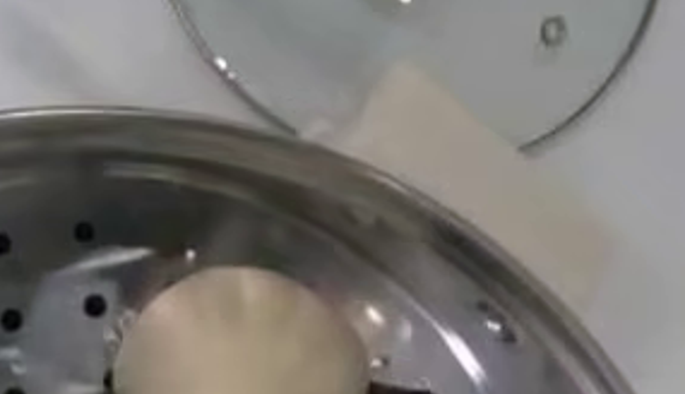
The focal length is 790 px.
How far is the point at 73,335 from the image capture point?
0.246 meters

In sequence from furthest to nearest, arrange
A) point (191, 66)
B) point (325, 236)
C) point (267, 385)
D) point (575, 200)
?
point (575, 200)
point (191, 66)
point (325, 236)
point (267, 385)

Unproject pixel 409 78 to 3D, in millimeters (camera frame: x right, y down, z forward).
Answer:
(33, -62, 431)

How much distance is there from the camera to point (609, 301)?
1.495 ft

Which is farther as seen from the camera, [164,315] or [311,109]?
[311,109]

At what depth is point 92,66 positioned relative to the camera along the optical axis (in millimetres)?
380

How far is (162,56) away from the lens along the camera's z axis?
39.2cm

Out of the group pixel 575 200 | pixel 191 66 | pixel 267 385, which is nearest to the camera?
pixel 267 385

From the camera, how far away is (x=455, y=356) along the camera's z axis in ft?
0.851

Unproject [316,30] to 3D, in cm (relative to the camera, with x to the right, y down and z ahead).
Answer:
(-1.5, -8.6, 41.7)

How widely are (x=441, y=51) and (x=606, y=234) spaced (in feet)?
0.446

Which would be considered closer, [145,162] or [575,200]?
[145,162]

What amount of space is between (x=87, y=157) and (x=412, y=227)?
10.2cm

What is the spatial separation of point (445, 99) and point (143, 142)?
0.751 ft

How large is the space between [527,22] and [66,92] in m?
0.248

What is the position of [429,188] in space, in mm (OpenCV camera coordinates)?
(43, -4, 428)

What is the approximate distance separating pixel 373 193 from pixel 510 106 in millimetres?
223

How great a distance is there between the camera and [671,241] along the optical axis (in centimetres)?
46.9

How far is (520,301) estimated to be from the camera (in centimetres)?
24.7

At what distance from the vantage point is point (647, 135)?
0.469 metres

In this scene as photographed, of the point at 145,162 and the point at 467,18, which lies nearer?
the point at 145,162

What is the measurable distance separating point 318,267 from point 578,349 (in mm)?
82

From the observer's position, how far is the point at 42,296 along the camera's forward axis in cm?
24.4
